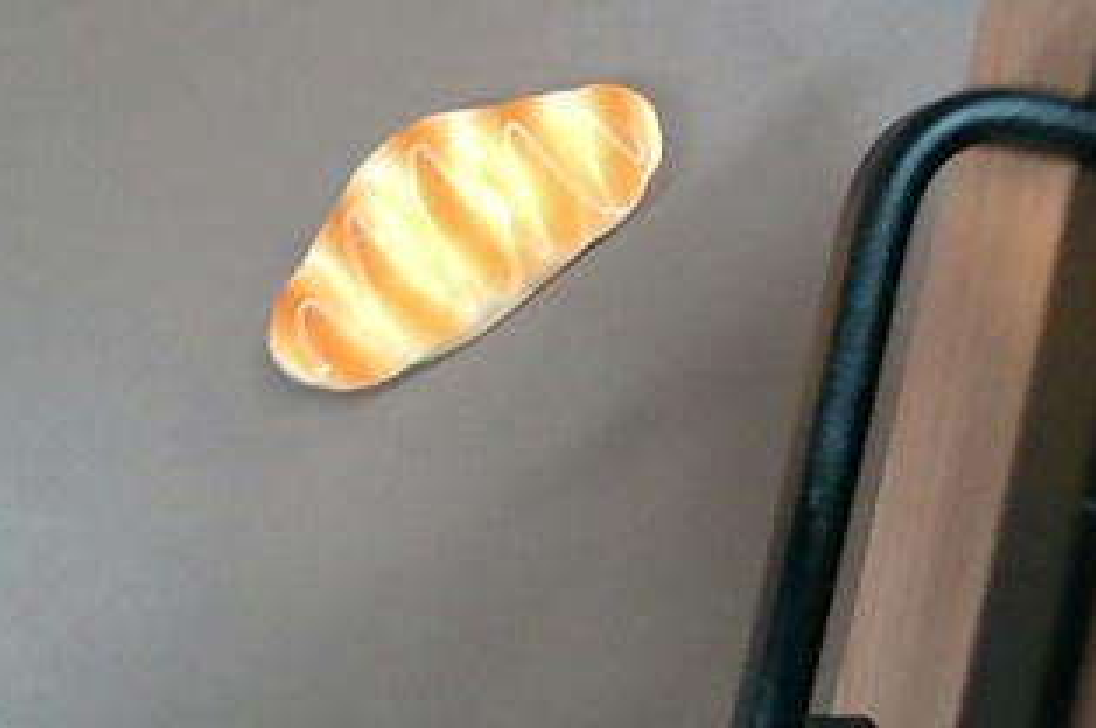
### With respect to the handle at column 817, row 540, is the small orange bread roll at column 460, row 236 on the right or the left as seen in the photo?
left

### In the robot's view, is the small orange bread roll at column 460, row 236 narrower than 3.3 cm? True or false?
false

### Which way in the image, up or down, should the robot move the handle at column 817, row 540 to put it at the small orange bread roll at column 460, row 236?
up

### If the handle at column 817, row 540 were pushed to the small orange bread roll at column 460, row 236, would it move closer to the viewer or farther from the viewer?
farther

